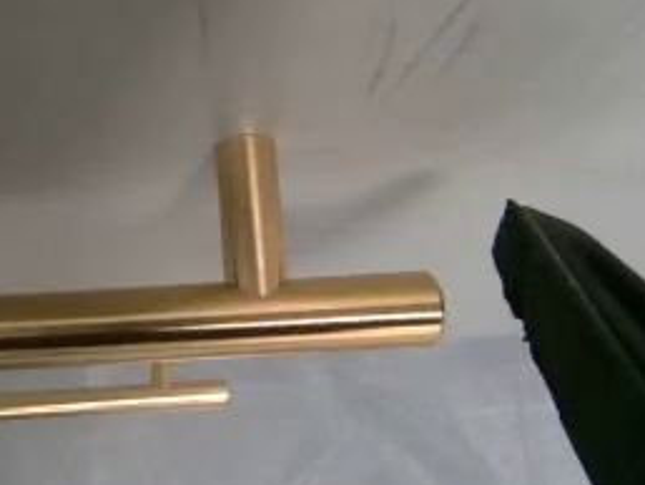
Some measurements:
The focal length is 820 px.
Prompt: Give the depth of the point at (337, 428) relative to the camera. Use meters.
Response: 0.552m

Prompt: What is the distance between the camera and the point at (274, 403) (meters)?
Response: 0.547m

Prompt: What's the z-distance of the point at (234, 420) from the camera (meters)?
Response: 0.538m

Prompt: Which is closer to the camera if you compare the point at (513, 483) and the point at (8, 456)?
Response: The point at (8, 456)

